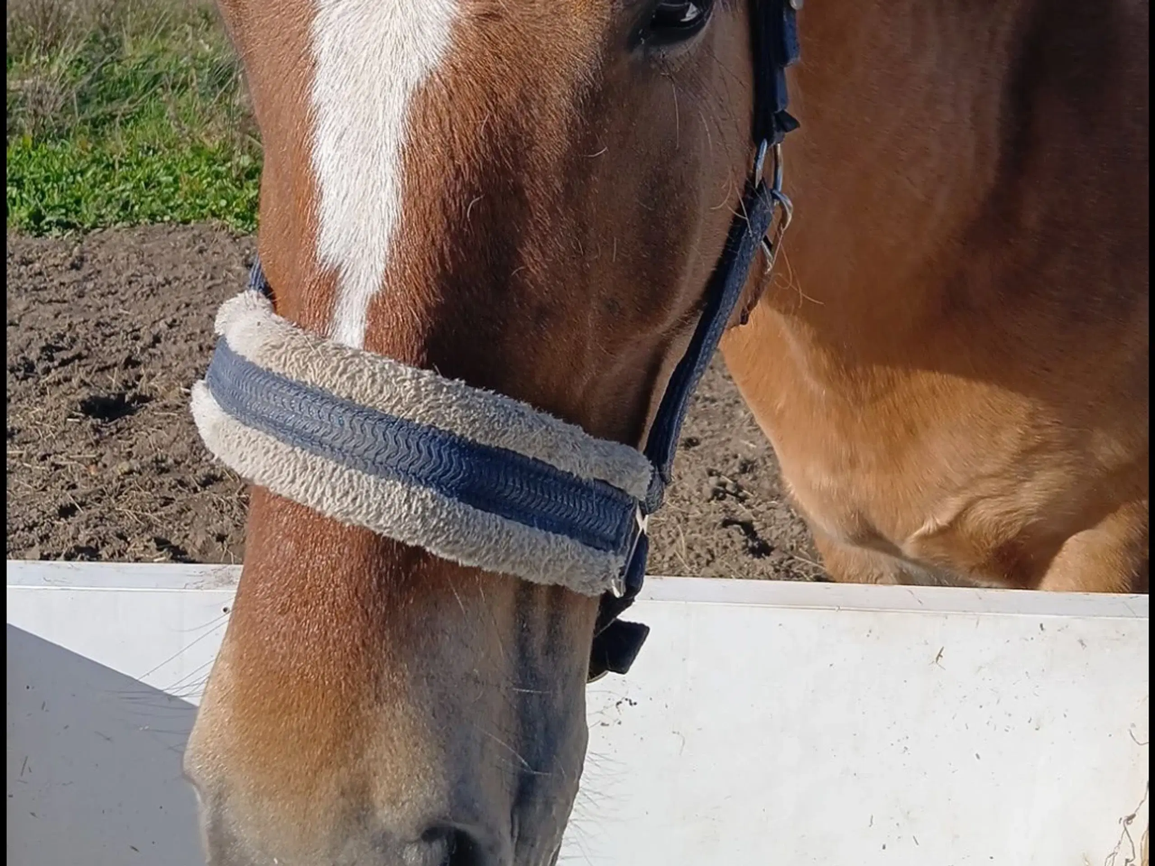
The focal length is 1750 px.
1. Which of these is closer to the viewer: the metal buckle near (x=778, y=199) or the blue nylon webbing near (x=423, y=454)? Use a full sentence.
Comparing the metal buckle near (x=778, y=199) with the blue nylon webbing near (x=423, y=454), the nearer to the camera is the blue nylon webbing.
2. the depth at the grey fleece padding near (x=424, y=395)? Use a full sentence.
The z-distance from the camera to the grey fleece padding near (x=424, y=395) is 30.8 inches.
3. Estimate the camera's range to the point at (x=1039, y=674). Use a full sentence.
The distance between the lens and the point at (x=1039, y=674) is 50.7 inches.
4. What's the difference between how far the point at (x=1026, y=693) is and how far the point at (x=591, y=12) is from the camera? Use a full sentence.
Measured from the camera, the point at (x=1026, y=693) sits behind the point at (x=591, y=12) by 19.9 inches.
